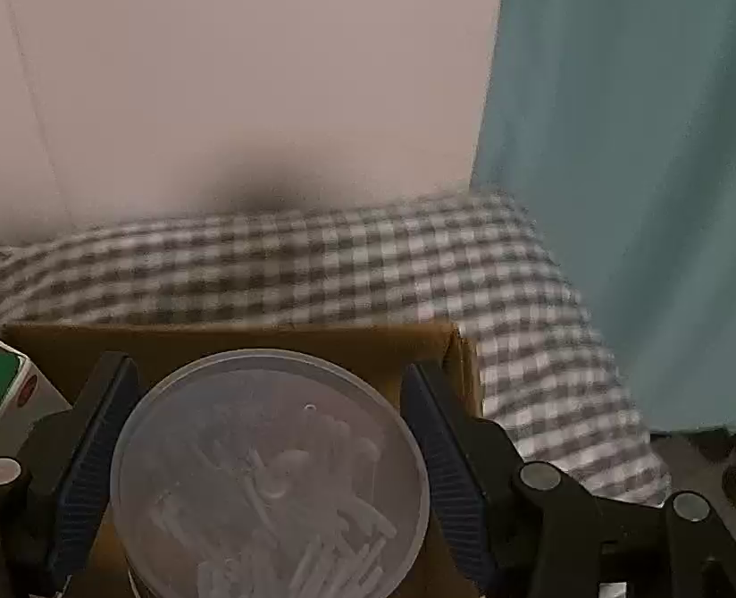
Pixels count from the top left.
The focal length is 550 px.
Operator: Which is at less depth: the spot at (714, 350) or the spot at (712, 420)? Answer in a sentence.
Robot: Between the spot at (714, 350) and the spot at (712, 420), the one more in the foreground is the spot at (714, 350).
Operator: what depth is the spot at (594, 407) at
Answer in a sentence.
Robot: In camera coordinates, the spot at (594, 407) has a depth of 321 mm.
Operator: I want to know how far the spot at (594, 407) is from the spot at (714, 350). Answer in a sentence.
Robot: The Euclidean distance from the spot at (594, 407) to the spot at (714, 350) measures 694 mm.
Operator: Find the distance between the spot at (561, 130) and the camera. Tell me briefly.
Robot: The spot at (561, 130) sits 450 mm from the camera.
